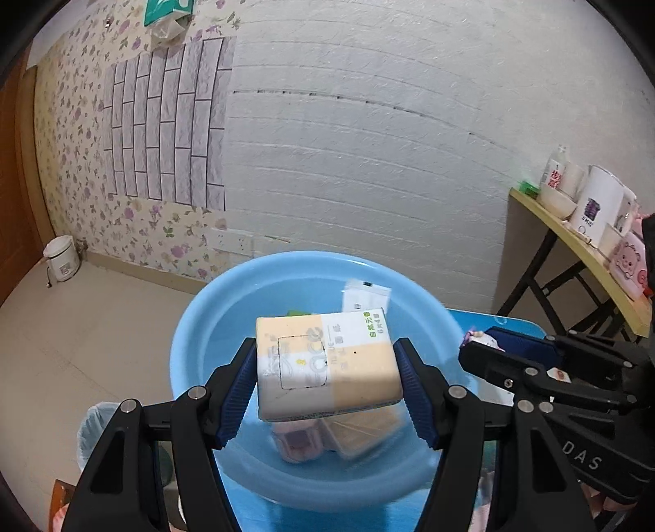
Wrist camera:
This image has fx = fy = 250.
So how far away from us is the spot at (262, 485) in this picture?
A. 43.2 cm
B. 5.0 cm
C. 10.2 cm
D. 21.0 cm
C. 10.2 cm
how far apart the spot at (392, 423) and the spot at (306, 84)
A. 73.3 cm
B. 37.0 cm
A. 73.3 cm
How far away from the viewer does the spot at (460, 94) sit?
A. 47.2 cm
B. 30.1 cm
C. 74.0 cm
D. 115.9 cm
A. 47.2 cm
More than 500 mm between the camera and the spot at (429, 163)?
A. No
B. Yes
B. Yes
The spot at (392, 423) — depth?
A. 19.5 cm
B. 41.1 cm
A. 19.5 cm
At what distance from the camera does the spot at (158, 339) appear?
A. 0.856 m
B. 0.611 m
A. 0.856 m
